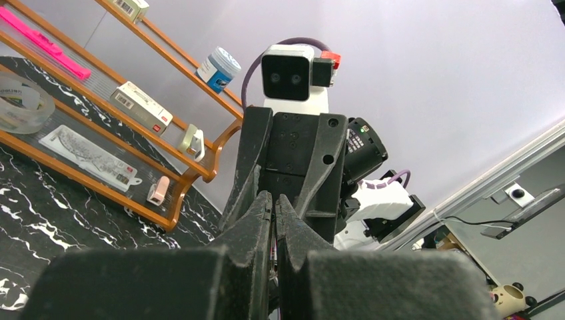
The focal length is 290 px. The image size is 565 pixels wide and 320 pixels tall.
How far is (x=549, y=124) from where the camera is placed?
0.726 meters

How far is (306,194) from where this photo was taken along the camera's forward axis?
0.178 m

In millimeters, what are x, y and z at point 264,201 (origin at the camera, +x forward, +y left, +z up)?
(128, 6, -17)

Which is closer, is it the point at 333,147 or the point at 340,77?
the point at 333,147

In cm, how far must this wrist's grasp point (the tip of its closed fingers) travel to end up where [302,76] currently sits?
12.9

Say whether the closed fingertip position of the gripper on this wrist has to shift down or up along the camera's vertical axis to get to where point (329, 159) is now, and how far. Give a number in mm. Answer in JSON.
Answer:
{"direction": "up", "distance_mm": 20}

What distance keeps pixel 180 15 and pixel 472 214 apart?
0.967 meters

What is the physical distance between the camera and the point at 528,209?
687 millimetres

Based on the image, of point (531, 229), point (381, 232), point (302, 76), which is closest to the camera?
point (302, 76)

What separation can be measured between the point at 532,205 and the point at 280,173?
77.5cm

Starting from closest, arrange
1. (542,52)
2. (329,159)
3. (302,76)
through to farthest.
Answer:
(329,159)
(302,76)
(542,52)

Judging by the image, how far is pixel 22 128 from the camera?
19.98 inches

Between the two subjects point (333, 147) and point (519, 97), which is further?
point (519, 97)

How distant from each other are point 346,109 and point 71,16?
73.6 cm

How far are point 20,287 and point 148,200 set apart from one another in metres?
0.270

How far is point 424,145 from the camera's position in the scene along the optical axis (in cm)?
77.8

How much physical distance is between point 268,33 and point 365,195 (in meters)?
0.515

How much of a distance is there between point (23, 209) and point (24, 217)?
15mm

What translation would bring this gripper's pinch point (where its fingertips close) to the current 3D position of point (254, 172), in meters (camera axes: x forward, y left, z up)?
(0.047, 0.013, 0.011)

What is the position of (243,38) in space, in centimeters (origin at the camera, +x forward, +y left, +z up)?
(75.2, 8.8, 32.5)

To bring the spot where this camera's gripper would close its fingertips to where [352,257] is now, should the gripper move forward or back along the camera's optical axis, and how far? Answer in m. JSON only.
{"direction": "back", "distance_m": 0.116}

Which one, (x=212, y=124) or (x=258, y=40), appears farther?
(x=212, y=124)

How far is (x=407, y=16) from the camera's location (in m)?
0.689

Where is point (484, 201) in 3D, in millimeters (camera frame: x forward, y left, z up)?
(783, -568, -107)

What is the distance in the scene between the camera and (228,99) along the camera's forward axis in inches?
25.96

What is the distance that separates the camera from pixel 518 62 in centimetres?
69.3

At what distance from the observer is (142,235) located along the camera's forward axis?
587 millimetres
